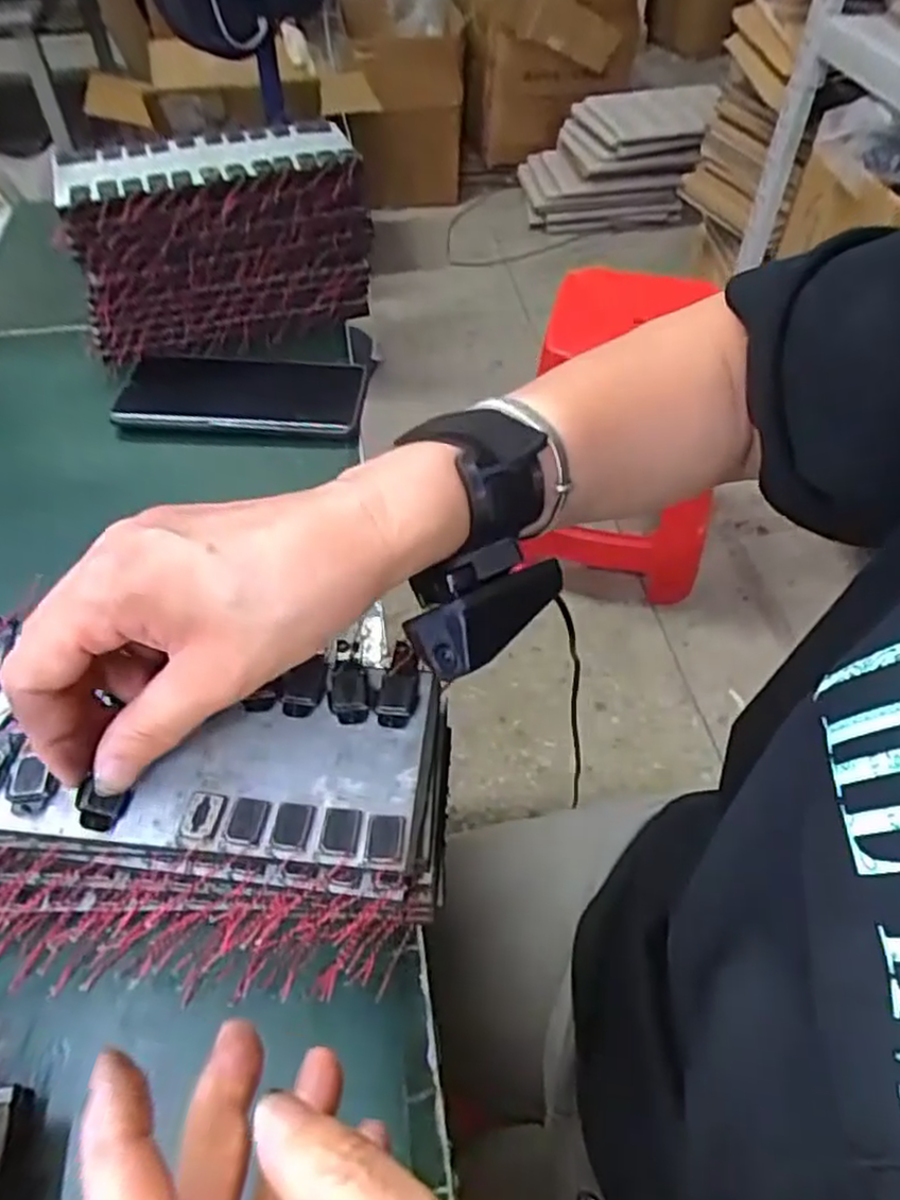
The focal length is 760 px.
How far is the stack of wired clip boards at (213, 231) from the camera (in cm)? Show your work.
Edges: (77, 263), (371, 219)
True size ≈ 21.3 cm
Size in pixels = √((371 − 77)² + (263 − 219)²) = 297 px
Depth = focal length × true size ÷ size in pixels = 760 × 21.3 ÷ 297 = 54.5 cm
